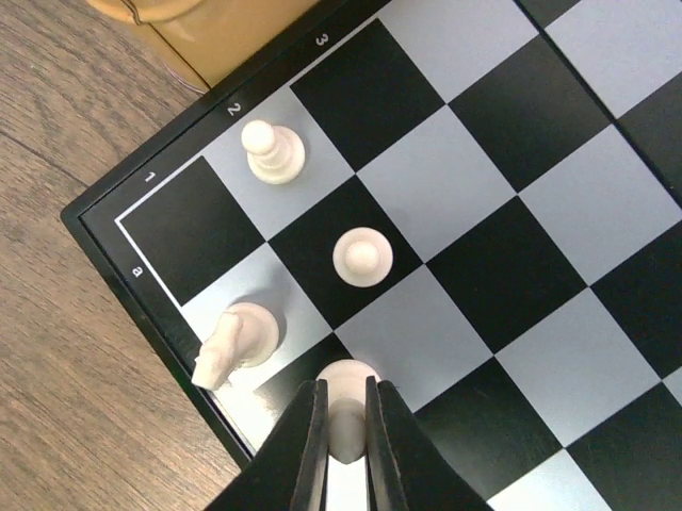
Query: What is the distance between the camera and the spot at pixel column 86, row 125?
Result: 13.9 cm
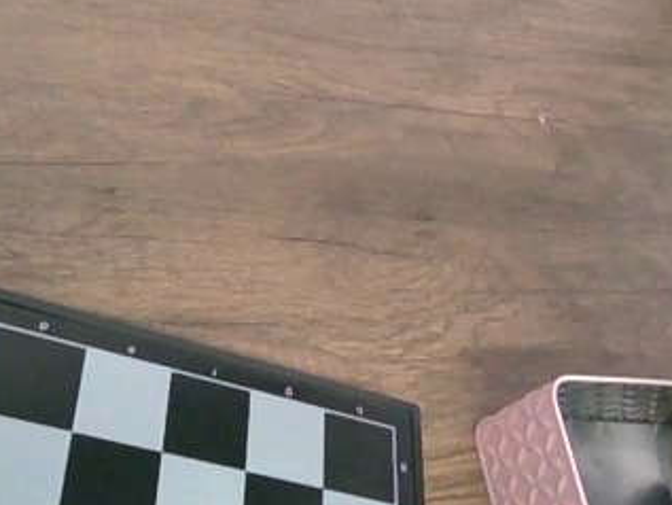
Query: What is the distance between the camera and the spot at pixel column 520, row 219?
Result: 47.8 cm
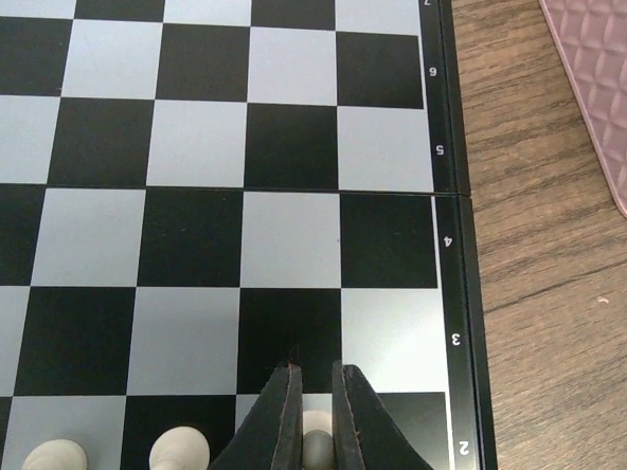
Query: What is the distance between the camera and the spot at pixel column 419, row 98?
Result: 15.0 cm
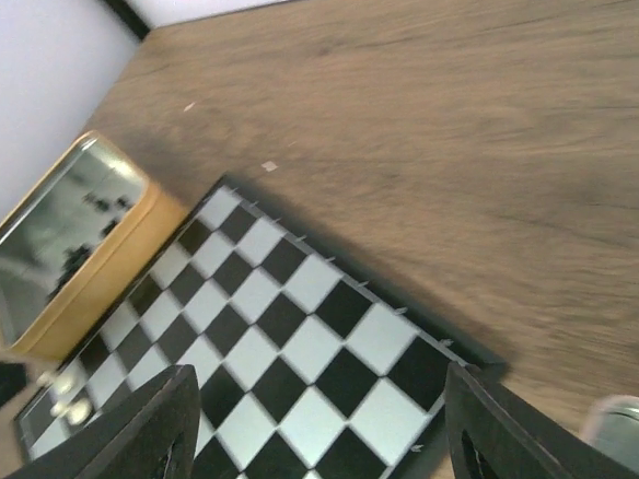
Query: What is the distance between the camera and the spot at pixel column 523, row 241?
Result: 25.6 cm
